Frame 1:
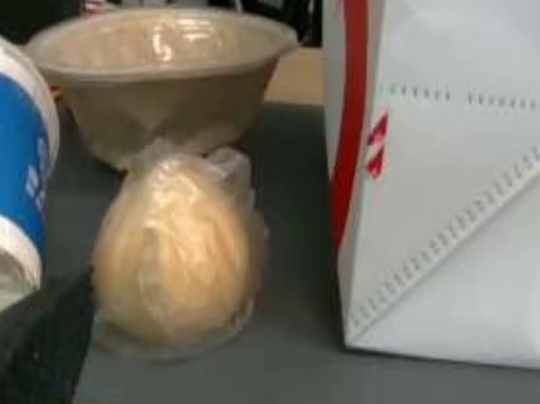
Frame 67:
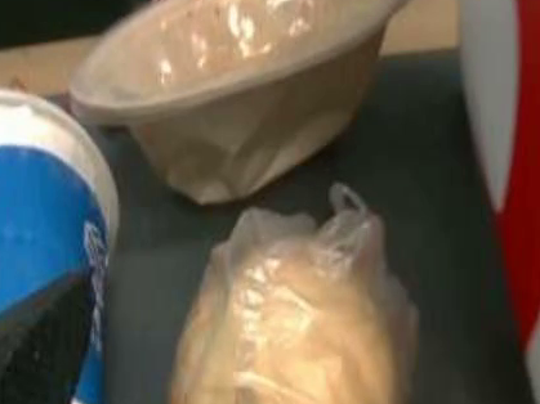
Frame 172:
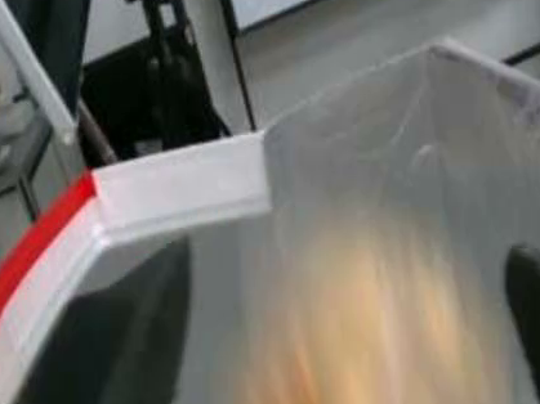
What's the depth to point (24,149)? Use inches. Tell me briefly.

Somewhere near 75.7 inches.

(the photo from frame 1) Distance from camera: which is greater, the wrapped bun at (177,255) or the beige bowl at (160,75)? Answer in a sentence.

I think the beige bowl.

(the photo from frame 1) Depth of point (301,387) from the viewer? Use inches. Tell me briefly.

Depth: 11.1 inches.

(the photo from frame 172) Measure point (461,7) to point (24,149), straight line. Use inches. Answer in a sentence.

It's about 76.8 inches.

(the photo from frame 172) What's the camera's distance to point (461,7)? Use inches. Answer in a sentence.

It's about 112.7 inches away.

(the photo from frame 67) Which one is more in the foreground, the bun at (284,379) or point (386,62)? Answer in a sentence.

The bun at (284,379) is closer.

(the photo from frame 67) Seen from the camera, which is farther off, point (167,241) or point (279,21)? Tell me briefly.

Point (279,21), I'd say.

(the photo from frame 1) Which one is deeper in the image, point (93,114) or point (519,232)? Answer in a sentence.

That would be point (93,114).

